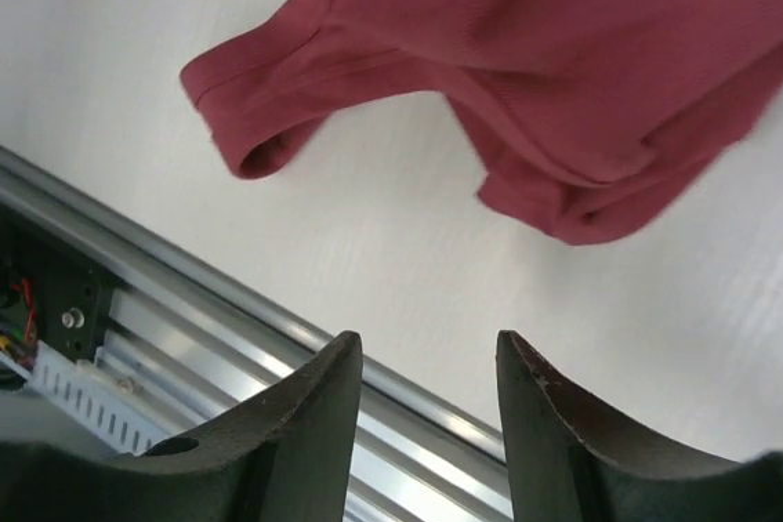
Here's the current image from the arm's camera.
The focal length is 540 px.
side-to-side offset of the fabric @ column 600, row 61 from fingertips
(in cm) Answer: right: 6.0 cm
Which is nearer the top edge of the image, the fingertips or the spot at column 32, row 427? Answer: the fingertips
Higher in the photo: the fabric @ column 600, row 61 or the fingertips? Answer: the fabric @ column 600, row 61
